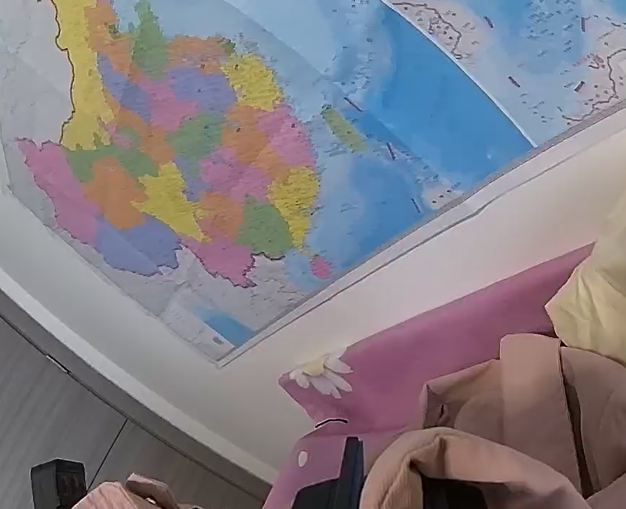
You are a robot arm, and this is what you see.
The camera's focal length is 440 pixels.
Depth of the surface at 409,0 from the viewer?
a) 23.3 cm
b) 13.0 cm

a) 23.3 cm

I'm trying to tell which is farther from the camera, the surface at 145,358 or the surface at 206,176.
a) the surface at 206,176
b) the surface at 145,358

b) the surface at 145,358

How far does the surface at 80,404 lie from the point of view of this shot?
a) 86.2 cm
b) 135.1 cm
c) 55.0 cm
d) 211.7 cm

b) 135.1 cm

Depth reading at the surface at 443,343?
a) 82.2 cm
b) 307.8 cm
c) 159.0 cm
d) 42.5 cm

d) 42.5 cm

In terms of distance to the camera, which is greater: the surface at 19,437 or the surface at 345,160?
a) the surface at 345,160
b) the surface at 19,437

b) the surface at 19,437

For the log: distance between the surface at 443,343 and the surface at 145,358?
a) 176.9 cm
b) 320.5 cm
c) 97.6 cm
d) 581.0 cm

c) 97.6 cm

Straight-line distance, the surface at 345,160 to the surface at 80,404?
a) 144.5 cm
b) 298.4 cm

a) 144.5 cm

